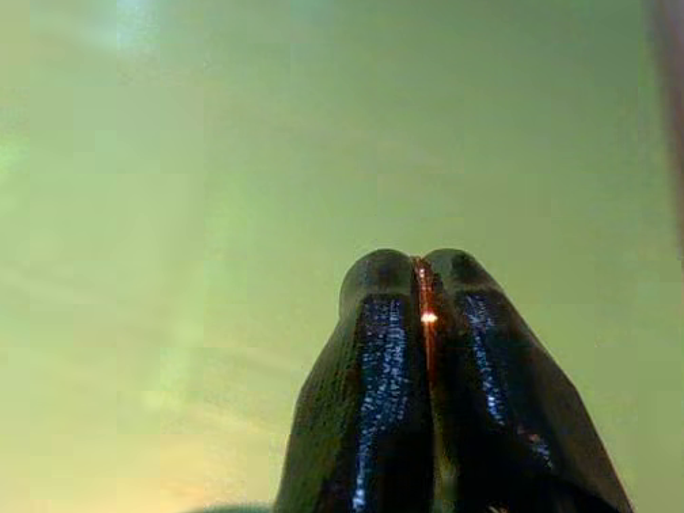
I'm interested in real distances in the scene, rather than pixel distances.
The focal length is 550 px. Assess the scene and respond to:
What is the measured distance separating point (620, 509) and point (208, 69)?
25.3cm

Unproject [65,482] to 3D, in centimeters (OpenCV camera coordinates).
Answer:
(-7.6, 6.2, 15.9)

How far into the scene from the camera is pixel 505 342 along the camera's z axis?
67mm

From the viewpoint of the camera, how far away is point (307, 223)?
8.64 inches

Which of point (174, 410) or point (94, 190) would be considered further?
point (94, 190)

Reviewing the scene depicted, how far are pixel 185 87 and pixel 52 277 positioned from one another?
10.8 centimetres

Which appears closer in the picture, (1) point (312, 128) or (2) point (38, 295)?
(2) point (38, 295)

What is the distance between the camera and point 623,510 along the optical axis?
0.06m

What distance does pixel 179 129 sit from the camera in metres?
0.24

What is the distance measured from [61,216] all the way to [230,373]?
88 millimetres

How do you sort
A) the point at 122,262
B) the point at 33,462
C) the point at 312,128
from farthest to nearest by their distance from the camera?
the point at 312,128 → the point at 122,262 → the point at 33,462

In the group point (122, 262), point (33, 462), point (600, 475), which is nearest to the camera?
point (600, 475)

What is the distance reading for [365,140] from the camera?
250 millimetres

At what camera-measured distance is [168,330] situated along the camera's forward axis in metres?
0.19

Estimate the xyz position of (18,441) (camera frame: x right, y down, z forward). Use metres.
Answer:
(-0.091, 0.052, 0.163)

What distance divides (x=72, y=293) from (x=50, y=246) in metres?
0.02

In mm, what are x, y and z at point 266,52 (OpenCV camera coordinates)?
(-38, -103, 276)

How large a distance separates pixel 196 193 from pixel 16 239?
63 mm

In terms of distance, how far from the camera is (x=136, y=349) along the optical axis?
0.18 m

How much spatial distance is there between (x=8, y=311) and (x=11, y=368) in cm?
2.0

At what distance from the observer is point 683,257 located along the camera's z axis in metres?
0.24

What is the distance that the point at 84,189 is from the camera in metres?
0.21

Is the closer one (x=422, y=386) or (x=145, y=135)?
(x=422, y=386)
